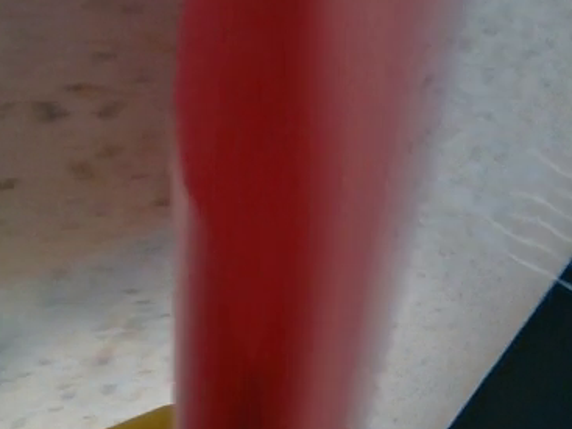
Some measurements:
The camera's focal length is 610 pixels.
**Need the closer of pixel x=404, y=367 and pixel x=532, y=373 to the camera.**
Pixel x=404, y=367

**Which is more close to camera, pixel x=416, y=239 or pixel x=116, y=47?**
Pixel x=116, y=47

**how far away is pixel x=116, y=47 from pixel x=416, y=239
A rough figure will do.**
Approximately 156mm

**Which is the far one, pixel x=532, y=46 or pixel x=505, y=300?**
Pixel x=505, y=300

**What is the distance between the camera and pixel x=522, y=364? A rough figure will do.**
Approximately 565mm

